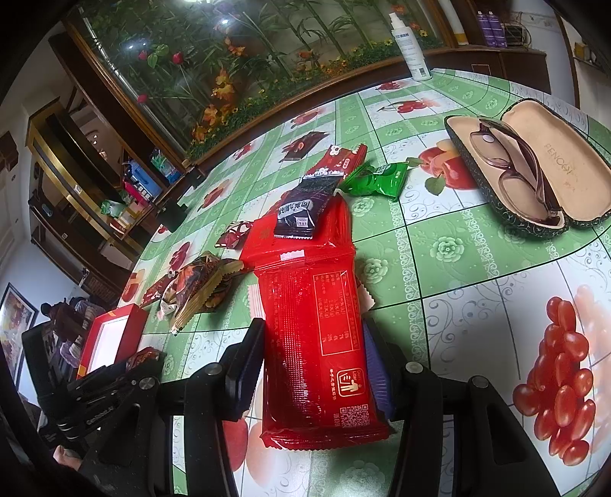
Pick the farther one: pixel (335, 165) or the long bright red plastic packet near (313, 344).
Pixel (335, 165)

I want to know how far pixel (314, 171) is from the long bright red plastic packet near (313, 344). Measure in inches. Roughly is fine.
8in

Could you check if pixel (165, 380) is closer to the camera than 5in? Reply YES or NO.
NO

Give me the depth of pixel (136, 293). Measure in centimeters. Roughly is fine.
39cm

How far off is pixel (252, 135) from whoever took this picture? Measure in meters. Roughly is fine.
1.14m

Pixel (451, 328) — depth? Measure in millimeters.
102mm

